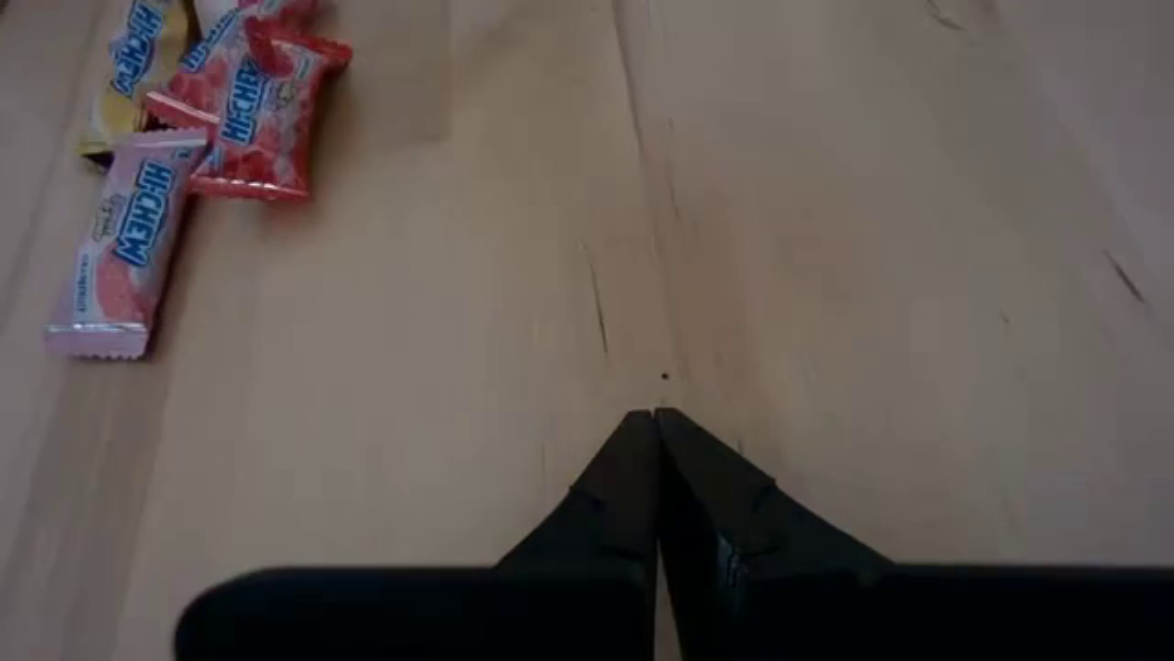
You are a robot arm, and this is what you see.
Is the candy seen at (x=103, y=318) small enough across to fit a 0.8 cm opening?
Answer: No
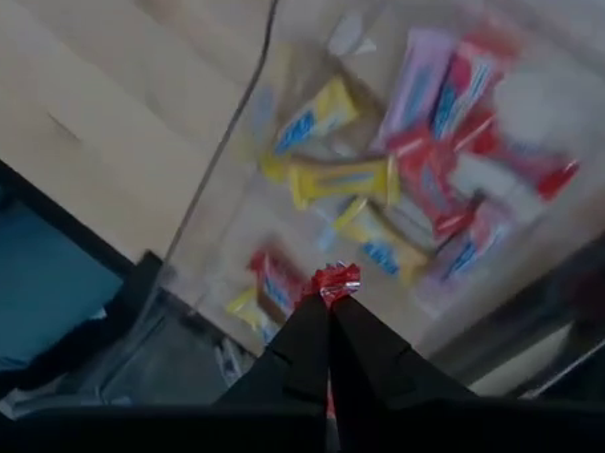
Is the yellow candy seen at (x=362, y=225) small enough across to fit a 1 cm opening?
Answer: No
